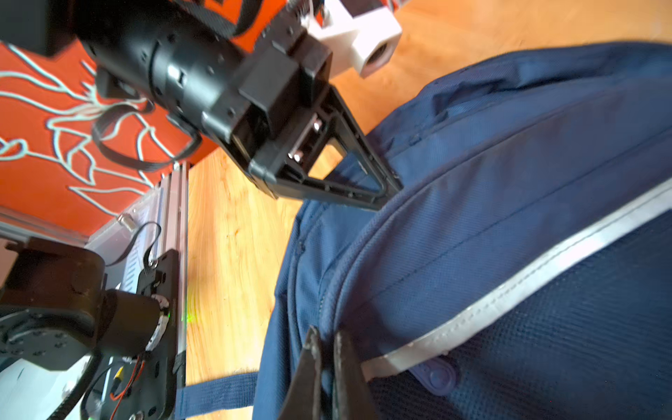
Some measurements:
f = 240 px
Which is further off, the spot at (456, 104) or the spot at (588, 207)?
Answer:
spot at (456, 104)
Quick one: the spot at (325, 91) nearer the lens than the spot at (206, 320)?
Answer:
yes
Work out how far the spot at (249, 401) is from the camera's viewpoint. Use cm. Just the number.
Answer:
20.8
Give me the range from the camera to the spot at (544, 23). Use cm. Just the number.
Answer:
28.0
